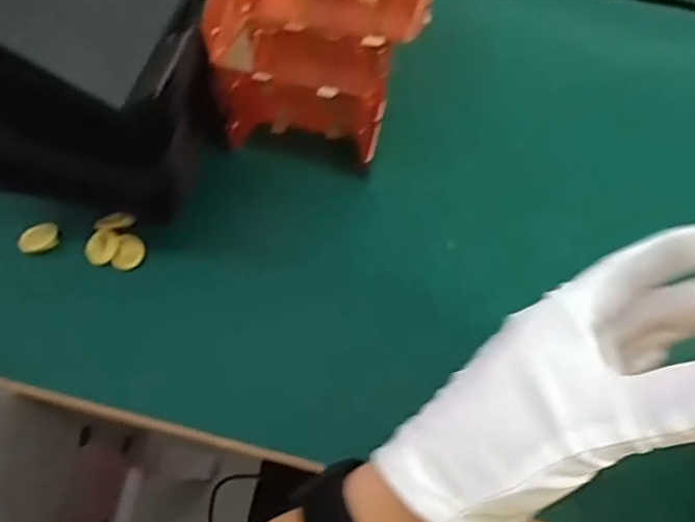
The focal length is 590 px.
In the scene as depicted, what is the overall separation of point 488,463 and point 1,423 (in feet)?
0.83

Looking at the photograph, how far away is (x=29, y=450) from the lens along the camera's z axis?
0.33 meters

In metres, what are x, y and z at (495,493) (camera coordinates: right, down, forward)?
(0.046, 0.073, 0.178)

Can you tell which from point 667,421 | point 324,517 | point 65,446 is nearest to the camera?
point 667,421

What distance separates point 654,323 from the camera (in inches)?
8.84

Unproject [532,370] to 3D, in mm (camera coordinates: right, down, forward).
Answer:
(59, 35, 187)

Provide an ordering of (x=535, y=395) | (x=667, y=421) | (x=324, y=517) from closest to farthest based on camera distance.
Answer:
(x=667, y=421)
(x=535, y=395)
(x=324, y=517)

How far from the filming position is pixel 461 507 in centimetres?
18.1

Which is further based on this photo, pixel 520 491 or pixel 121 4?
pixel 121 4

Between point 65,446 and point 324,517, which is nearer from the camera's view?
point 324,517

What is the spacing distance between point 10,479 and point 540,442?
0.966ft

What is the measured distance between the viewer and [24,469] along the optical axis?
330mm

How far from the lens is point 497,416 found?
0.19 metres

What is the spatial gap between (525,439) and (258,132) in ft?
0.86

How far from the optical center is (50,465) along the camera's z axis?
1.178 ft

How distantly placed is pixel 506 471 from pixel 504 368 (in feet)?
0.11

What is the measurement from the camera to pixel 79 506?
404 millimetres

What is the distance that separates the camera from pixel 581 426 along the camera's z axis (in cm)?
17.2

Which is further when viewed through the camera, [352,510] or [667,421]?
[352,510]

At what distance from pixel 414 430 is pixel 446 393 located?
0.02 metres

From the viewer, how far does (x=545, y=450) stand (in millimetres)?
175

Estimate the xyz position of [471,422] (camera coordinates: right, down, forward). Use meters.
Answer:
(0.041, 0.054, 0.191)
